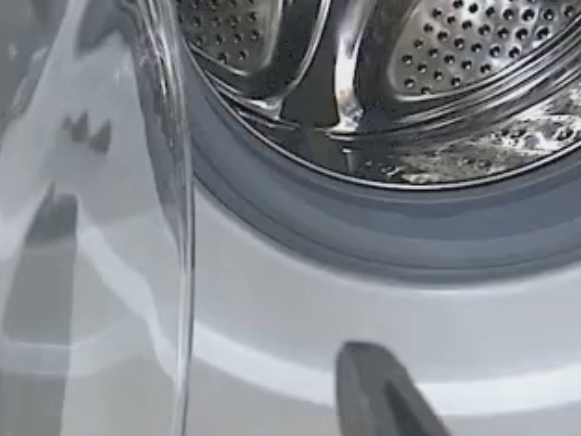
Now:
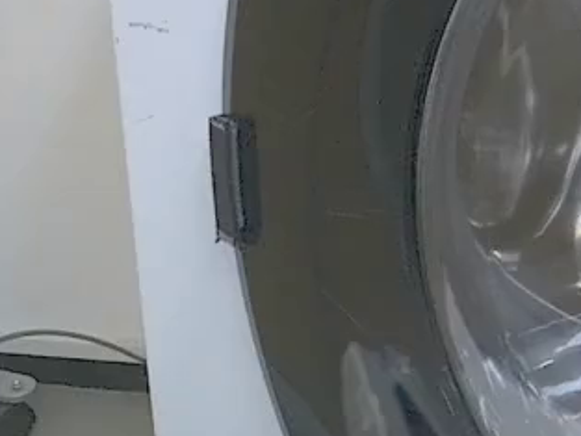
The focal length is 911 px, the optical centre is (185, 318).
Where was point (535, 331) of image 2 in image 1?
[264, 177]
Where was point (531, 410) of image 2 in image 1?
[275, 258]
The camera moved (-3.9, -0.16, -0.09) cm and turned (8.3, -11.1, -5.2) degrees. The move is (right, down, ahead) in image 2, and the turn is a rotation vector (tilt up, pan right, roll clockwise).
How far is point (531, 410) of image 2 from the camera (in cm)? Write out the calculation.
Match in image 1: (275, 258)
Lens distortion: small
With the camera's turn undone = (275, 258) rotated by (-8.3, 11.1, 5.2) degrees = (459, 408)
Disparity in x = 459 - 531 = -72 px
Pixels from centre = 459 - 185 = 274 px
Depth = (focal length * move right - pixels from centre * move ahead) / disparity = (911 * (-3.9) - 274 * (-0.09)) / (-72) = (-3552.9 - (-24.66)) / (-72) = -3528.24 / (-72) = 49.0 cm
